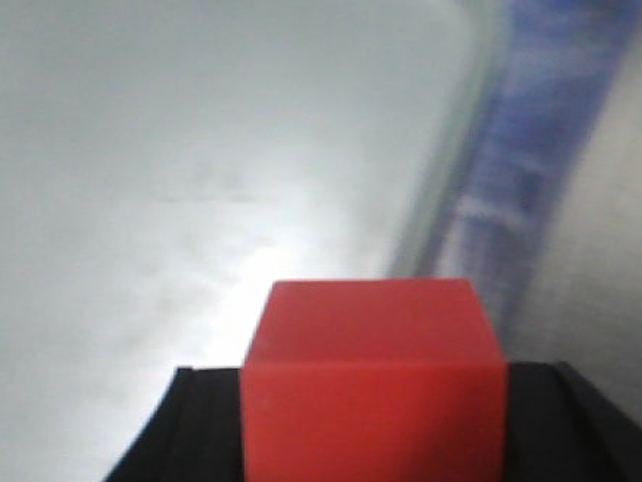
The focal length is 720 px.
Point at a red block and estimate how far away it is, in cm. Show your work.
Pixel: (376, 379)
Edge pixels: (243, 433), (502, 433)
Size in pixels = 502 − 243 = 259 px
Real size ≈ 3.4 cm
Depth = focal length × real size ÷ size in pixels = 720 × 3.4 ÷ 259 = 9.5 cm
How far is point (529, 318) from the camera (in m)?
0.20
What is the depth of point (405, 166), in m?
0.21
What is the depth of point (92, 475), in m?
0.20
